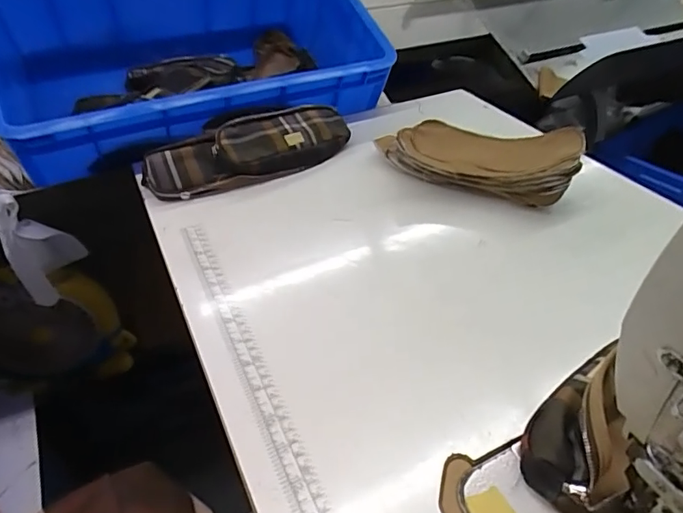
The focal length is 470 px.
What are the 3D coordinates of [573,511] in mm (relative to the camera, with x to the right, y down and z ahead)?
(139, 153, 284)

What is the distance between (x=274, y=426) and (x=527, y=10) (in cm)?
130.9

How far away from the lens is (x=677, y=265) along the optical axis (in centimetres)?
17.6

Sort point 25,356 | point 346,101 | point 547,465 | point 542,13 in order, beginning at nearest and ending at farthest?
1. point 547,465
2. point 346,101
3. point 25,356
4. point 542,13

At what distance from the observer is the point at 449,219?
21.46 inches

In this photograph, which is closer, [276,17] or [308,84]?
[308,84]

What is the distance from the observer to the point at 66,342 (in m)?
0.850

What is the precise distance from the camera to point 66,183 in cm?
59.6

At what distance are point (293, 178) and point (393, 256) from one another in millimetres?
158

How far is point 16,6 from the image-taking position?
0.700 meters

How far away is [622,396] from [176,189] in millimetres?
470

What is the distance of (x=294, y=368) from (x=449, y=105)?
1.539 ft

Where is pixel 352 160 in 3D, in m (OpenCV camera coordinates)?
(0.015, -0.125, 0.619)

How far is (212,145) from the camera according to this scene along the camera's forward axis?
555 mm

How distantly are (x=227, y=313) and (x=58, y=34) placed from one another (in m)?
0.616

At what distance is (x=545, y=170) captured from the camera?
1.603 ft

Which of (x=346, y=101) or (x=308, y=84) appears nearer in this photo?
(x=308, y=84)

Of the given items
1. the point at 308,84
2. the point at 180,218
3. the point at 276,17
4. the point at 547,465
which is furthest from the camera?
the point at 276,17

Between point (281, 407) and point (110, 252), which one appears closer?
point (281, 407)

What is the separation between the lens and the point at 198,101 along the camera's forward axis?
58.3 centimetres

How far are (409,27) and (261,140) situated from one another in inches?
25.10

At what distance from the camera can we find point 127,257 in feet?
2.759

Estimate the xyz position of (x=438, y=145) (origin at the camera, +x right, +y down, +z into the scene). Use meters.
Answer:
(0.116, -0.133, 0.568)
